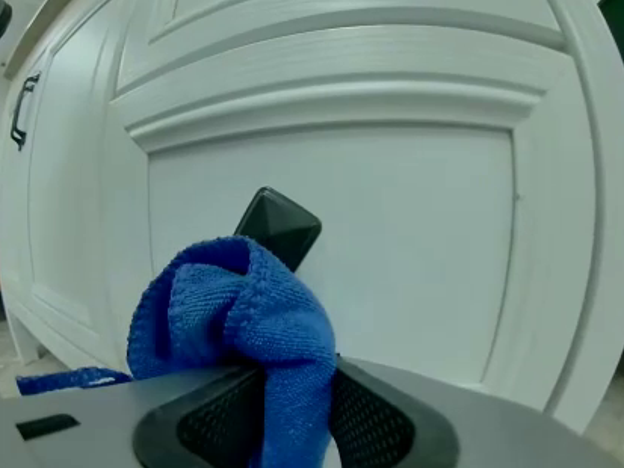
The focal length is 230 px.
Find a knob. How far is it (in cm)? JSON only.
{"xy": [275, 224], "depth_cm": 8.7}
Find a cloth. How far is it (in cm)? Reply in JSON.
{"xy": [244, 329], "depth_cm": 7.4}
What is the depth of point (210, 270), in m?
0.085
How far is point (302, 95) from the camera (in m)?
0.092
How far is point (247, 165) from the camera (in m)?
0.108
